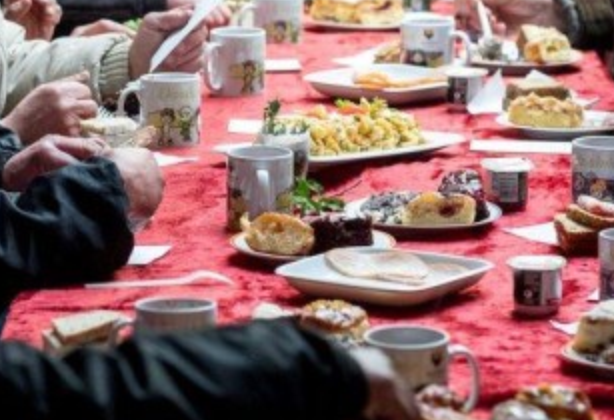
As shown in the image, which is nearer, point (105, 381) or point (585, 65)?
point (105, 381)

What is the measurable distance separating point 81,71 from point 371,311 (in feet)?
5.34

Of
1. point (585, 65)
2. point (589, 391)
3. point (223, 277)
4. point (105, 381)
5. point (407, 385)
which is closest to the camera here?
point (105, 381)

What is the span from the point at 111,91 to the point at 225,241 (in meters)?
1.21

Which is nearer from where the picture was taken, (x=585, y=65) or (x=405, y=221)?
(x=405, y=221)

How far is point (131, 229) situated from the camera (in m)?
2.73

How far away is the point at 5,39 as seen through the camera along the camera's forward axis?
404cm

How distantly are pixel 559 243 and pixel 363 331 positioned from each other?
62 cm

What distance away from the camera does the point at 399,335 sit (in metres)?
2.12

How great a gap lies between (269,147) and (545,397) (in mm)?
1089

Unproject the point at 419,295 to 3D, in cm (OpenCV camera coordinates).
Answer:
(14, 11, 251)

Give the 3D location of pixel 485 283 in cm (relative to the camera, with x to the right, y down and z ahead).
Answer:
(24, 10, 268)

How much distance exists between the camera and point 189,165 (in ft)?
11.1

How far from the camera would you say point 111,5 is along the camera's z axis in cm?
479

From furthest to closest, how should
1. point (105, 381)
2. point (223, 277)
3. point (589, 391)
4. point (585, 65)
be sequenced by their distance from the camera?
point (585, 65), point (223, 277), point (589, 391), point (105, 381)

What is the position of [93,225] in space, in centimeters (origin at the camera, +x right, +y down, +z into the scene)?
(-29, 2, 265)

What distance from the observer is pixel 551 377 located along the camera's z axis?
229 cm

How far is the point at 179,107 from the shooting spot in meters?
3.51

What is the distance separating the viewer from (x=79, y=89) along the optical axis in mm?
3500

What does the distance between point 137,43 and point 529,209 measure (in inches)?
47.1

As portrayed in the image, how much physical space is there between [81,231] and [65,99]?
87cm

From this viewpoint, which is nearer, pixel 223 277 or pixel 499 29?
pixel 223 277

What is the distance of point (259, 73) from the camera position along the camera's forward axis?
13.2ft
